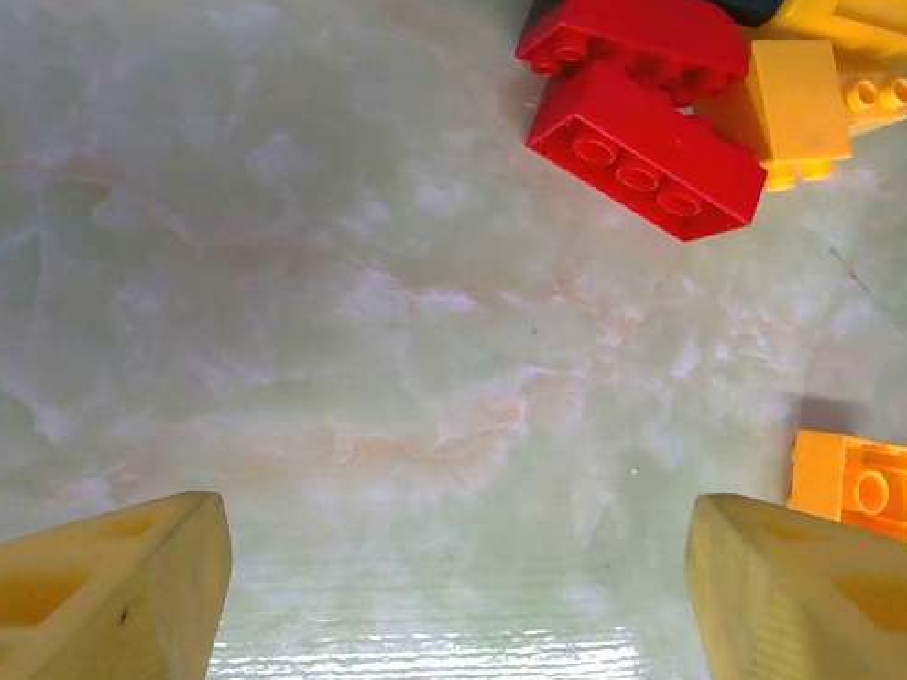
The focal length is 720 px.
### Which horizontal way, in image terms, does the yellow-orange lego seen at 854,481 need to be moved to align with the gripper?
Left

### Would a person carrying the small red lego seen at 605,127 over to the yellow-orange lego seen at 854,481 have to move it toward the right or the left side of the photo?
Right

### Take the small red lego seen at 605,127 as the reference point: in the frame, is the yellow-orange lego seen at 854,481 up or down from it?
Down

